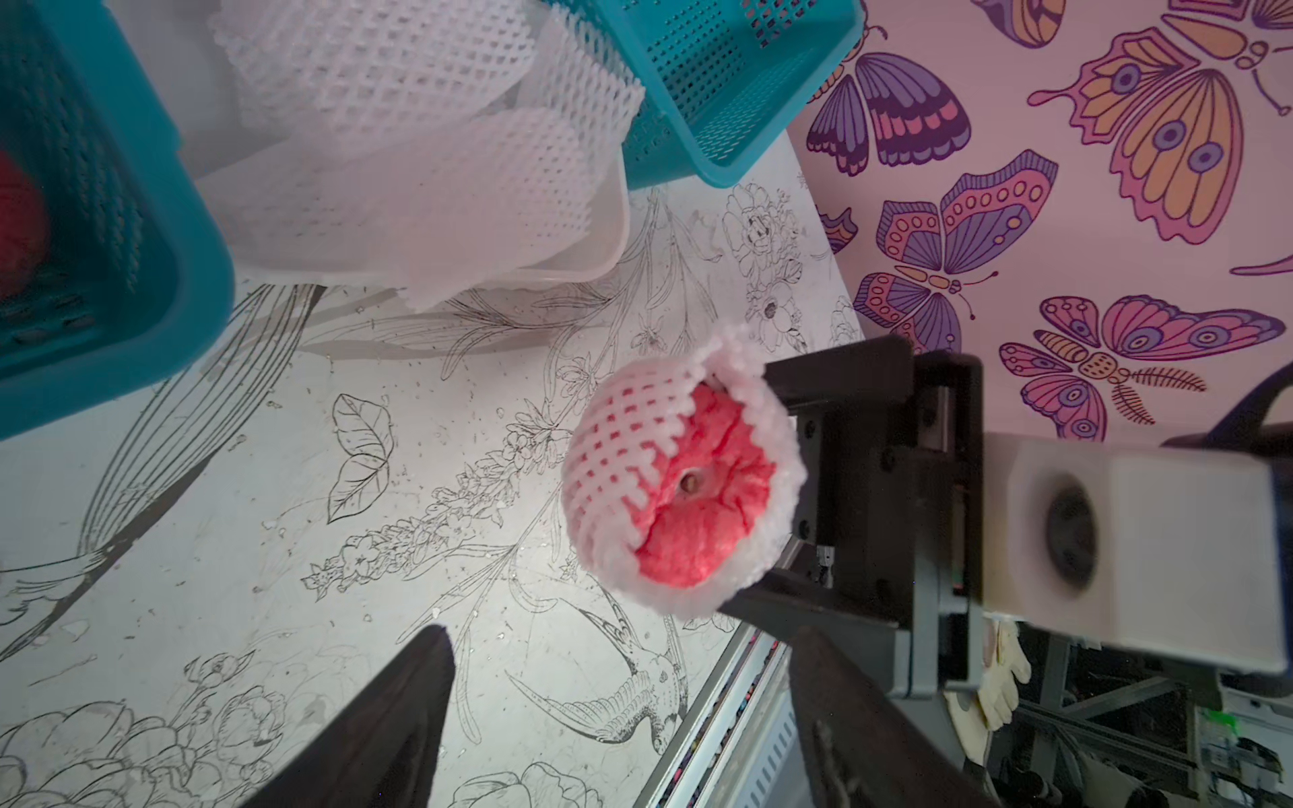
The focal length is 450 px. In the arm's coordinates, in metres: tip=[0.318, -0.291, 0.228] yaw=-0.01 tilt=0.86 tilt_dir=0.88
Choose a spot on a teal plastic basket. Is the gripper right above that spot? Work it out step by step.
Teal plastic basket: pixel (123, 307)
Going straight down, the gripper lands at: (407, 539)
Offset right in the picture ≈ -0.126 m
Offset up in the picture ≈ 0.105 m
Picture right, in the arm's axes = (cos(yaw), sin(yaw)) = (cos(-0.01), sin(-0.01)) = (1.000, -0.010)
Picture up, in the arm's axes = (-sin(yaw), cos(yaw)) = (0.010, 1.000)
Move = offset right × picture right + offset up × picture up = -0.126 × (1.000, -0.010) + 0.105 × (0.010, 1.000) = (-0.125, 0.106) m
New position = tip + move = (0.318, -0.291) + (-0.125, 0.106) = (0.193, -0.185) m
Distance to move = √((-0.125)² + 0.106²) = 0.164 m
Lined up (within 0.02 m)? 0.164 ≥ 0.02, so no
